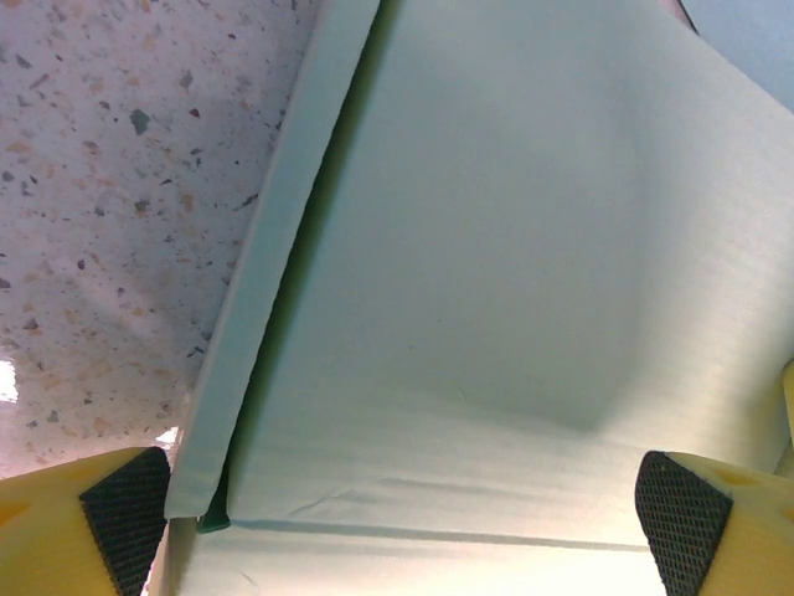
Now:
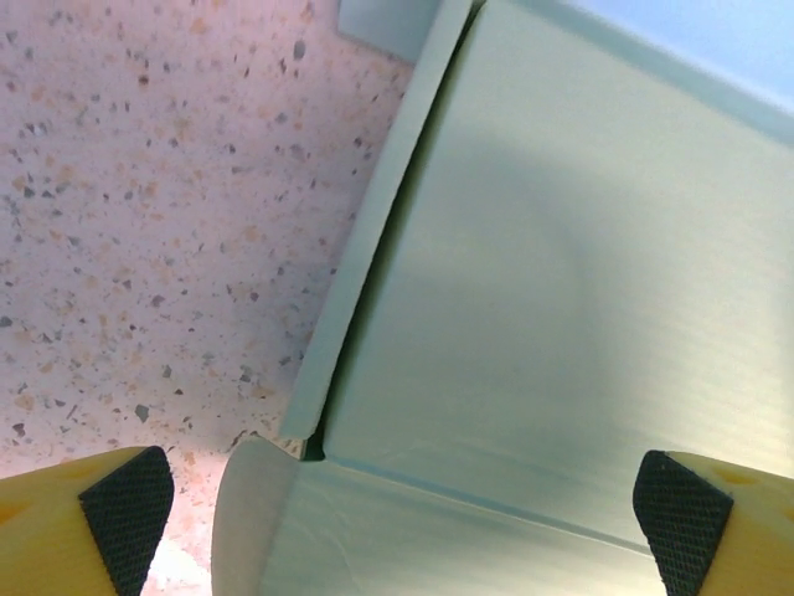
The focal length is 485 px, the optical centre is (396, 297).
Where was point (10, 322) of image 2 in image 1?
out of view
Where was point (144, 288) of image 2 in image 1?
out of view
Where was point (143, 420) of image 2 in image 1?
[139, 131]
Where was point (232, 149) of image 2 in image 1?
out of view
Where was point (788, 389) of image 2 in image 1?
out of view
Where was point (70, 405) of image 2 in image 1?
[38, 71]
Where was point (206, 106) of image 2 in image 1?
out of view
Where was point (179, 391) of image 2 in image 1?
[195, 112]
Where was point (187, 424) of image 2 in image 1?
[196, 158]
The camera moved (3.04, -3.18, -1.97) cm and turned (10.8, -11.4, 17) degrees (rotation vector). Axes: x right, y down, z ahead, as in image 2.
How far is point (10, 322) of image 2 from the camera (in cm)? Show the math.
In image 1: out of view, so can't triangulate
Depth ≈ 11.7 cm
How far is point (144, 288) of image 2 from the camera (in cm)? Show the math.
In image 1: out of view, so can't triangulate
Depth ≈ 12.3 cm
